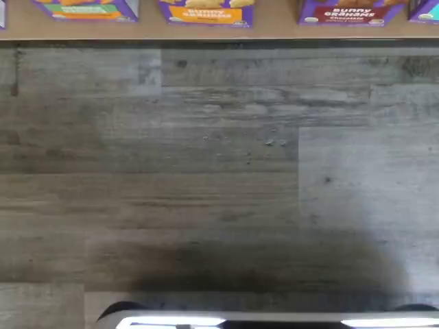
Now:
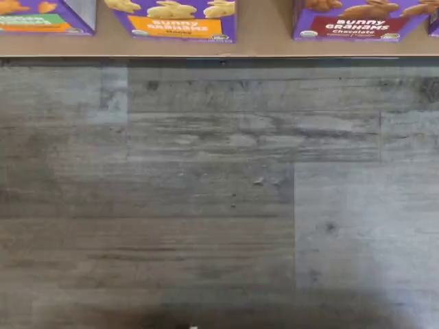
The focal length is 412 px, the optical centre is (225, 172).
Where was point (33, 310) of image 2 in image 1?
[86, 248]
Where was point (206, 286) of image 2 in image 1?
[226, 228]
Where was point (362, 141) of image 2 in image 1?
[354, 109]
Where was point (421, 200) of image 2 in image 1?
[402, 157]
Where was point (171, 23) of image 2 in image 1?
[202, 12]
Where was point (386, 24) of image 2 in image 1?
[372, 12]
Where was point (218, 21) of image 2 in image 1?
[240, 10]
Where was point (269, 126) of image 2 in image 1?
[278, 97]
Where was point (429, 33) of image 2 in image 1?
[408, 19]
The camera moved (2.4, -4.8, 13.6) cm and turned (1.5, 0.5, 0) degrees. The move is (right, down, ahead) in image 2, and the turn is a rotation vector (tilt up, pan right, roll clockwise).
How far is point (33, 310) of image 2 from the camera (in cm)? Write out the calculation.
Same point in image 1: (86, 248)
Lens distortion: small
Without the rotation = (86, 248) rotated by (-1.5, -0.5, 0) degrees = (81, 259)
Parallax in y = 259 - 310 = -51 px
Pixels from centre = 259 - 172 = 87 px
Depth = (focal length * move down - pixels from centre * move ahead) / parallax = (412 * (-4.8) - 87 * 13.6) / (-51) = (-1977.6 - 1183.2) / (-51) = -3160.8 / (-51) = 62.0 cm
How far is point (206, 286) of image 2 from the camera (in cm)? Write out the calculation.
Same point in image 1: (226, 228)
Lens distortion: small
Without the rotation = (226, 228) rotated by (-1.5, -0.5, 0) degrees = (222, 239)
Parallax in y = 239 - 286 = -47 px
Pixels from centre = 239 - 172 = 67 px
Depth = (focal length * move down - pixels from centre * move ahead) / parallax = (412 * (-4.8) - 67 * 13.6) / (-47) = (-1977.6 - 911.2) / (-47) = -2888.8 / (-47) = 61.5 cm
